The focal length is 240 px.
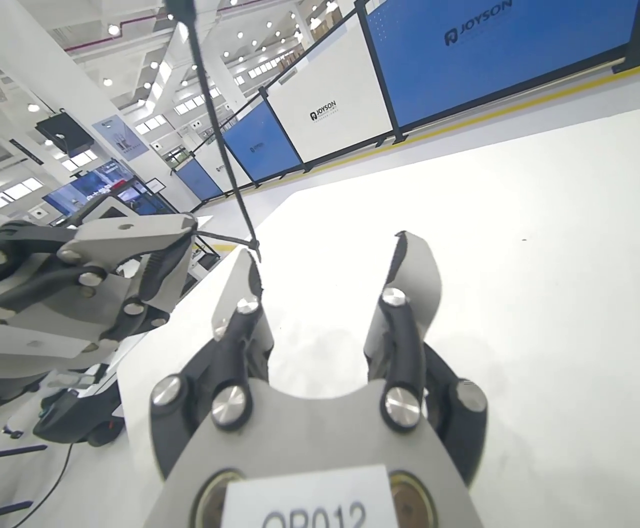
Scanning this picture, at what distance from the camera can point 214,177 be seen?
4.380 m

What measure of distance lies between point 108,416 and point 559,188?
1944 millimetres

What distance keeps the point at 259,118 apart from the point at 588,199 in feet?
10.851

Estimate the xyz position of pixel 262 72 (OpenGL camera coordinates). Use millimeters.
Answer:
(-1331, 3929, -4901)

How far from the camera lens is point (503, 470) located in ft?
0.397

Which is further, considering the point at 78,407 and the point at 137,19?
the point at 137,19

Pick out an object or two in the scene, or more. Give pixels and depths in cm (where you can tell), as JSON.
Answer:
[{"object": "white worktop", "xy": [501, 225], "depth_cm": 23.7}, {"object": "thin black zip tie", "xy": [220, 146]}]

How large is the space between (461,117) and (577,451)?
2.378m

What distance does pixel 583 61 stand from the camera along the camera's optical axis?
4.606ft

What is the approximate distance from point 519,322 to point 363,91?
8.172ft

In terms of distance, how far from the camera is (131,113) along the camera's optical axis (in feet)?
15.605

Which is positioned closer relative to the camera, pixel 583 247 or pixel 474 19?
pixel 583 247

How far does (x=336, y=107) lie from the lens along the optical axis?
232.1 cm

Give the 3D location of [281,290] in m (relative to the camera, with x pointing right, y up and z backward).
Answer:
(-0.063, -0.060, -0.344)

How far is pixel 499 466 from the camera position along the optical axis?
12.3 cm

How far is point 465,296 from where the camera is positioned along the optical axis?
0.664 feet

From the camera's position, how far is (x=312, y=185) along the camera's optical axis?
8.381 feet

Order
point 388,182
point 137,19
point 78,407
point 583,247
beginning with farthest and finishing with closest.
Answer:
point 137,19
point 78,407
point 388,182
point 583,247
